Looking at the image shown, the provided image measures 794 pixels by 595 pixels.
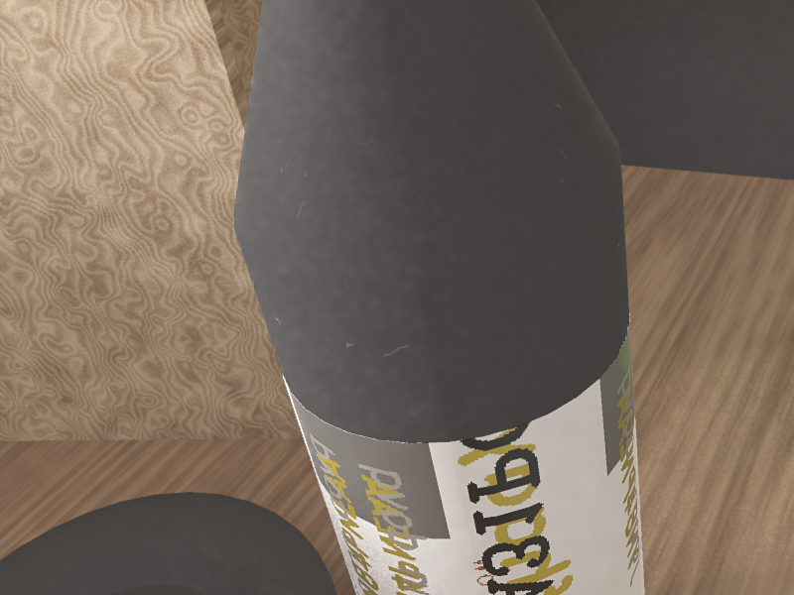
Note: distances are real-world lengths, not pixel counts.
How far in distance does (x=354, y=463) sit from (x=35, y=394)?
0.29 metres

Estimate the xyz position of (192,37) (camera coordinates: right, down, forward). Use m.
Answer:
(-0.069, -0.088, 0.295)

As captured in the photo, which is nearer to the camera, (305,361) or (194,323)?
(305,361)

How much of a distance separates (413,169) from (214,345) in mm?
253

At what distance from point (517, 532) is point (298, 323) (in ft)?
0.20

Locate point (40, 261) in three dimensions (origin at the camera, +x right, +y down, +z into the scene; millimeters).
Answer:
(-149, -15, 365)

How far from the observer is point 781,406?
0.36 meters

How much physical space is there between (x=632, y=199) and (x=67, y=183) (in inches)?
12.63

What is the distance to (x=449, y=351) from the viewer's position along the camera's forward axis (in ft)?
0.49

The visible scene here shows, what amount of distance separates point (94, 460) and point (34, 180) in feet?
0.46

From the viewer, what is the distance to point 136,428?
1.361 feet

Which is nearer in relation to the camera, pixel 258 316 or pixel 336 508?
pixel 336 508

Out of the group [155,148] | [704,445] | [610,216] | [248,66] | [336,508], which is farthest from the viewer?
[248,66]

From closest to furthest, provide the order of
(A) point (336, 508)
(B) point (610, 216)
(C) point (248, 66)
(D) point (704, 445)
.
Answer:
(B) point (610, 216), (A) point (336, 508), (D) point (704, 445), (C) point (248, 66)

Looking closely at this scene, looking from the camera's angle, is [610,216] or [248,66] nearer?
[610,216]

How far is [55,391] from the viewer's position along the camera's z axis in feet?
1.35

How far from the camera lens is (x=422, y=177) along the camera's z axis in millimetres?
138

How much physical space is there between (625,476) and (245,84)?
0.49 m

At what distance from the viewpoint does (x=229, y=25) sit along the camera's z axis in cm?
59.1

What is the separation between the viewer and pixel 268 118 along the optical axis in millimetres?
148

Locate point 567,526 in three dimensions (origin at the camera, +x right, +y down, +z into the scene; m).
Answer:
(0.035, 0.047, 0.179)

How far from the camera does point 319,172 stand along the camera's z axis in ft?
0.47

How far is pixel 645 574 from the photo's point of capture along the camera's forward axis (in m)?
0.30
